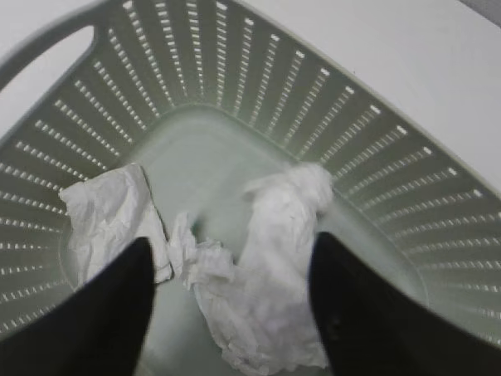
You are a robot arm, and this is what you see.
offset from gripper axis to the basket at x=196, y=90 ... 16 millimetres left / 32 millimetres up
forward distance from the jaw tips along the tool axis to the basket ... 105 millimetres
